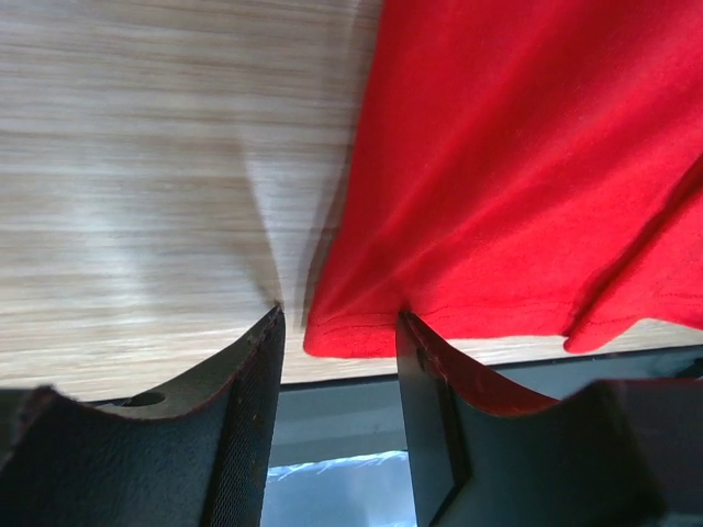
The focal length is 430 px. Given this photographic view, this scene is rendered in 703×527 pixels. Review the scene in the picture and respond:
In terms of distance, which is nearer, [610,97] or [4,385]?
[610,97]

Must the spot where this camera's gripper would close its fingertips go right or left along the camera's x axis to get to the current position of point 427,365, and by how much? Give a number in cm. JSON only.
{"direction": "right", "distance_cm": 2.0}

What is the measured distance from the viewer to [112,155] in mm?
92

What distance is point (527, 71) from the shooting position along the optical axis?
3.56 inches

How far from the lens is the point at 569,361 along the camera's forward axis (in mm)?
237

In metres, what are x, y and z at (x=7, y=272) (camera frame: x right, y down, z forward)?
(-0.091, 0.002, 0.112)

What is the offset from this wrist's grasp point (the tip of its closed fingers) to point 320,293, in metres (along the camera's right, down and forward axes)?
(-0.007, -0.009, -0.010)

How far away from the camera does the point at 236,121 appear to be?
3.58 inches

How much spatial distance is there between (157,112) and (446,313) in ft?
0.372

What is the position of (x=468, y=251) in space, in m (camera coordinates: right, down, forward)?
(0.034, -0.004, 0.128)

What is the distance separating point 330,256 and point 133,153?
0.192 ft

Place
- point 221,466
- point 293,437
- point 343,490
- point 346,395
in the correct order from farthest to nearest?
point 343,490 → point 293,437 → point 346,395 → point 221,466

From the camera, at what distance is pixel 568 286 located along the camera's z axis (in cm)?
16.1

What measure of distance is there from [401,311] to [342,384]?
0.233 feet

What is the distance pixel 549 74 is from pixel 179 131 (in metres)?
0.079

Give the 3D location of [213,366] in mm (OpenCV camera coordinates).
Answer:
(-30, 22, 94)

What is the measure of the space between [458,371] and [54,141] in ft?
0.315

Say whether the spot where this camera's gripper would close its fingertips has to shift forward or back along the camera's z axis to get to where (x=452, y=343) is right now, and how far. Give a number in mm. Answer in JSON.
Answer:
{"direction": "forward", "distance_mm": 42}

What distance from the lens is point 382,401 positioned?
226 millimetres

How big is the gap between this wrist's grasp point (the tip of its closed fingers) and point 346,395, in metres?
0.078

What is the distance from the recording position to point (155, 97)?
8.4 centimetres

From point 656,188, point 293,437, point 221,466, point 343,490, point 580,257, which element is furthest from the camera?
point 343,490

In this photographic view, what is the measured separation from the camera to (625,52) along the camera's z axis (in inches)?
3.36

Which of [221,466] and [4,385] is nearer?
[221,466]

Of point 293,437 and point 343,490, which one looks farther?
point 343,490

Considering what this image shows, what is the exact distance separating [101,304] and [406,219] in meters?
0.094

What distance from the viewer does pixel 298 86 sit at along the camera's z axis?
0.287 ft
